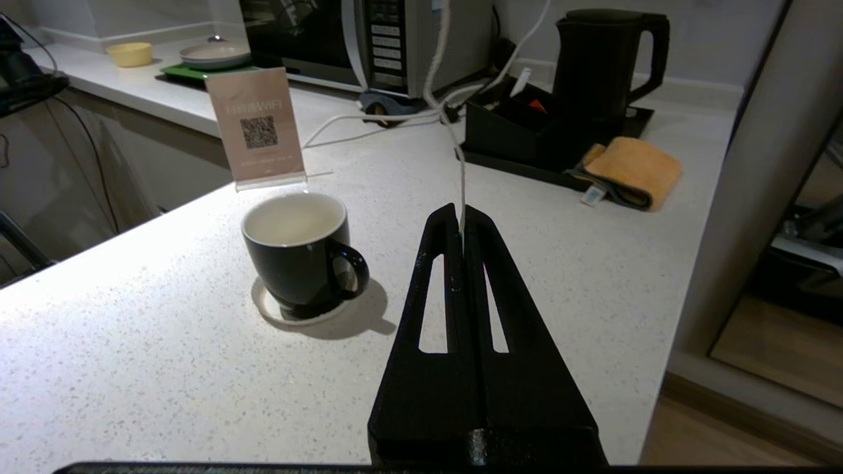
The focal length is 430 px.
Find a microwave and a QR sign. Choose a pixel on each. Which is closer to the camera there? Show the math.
Microwave: at (352, 45), depth ≈ 80.7 cm
QR sign: at (259, 127), depth ≈ 58.0 cm
Compare the depths: 58.0 < 80.7
Closer to the camera: QR sign
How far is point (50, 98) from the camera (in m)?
1.30
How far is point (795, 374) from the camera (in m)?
1.31
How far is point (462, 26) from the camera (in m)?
0.89
